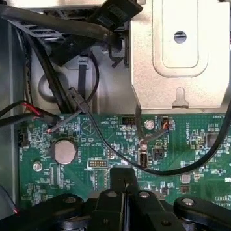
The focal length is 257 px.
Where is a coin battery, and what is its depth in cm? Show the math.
Location: (65, 150)
Endpoints: (54, 160), (74, 140)
Apparent size = √((74 - 54)² + (160 - 140)²) = 28 px
Actual size ≈ 2.3 cm
Depth = focal length · actual size / apparent size = 257 · 2.3 / 28 = 21.1 cm
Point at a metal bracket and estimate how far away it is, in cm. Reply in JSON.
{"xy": [177, 44], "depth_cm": 12.6}
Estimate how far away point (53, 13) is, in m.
0.140
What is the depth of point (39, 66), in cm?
23.1
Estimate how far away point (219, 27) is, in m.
0.124
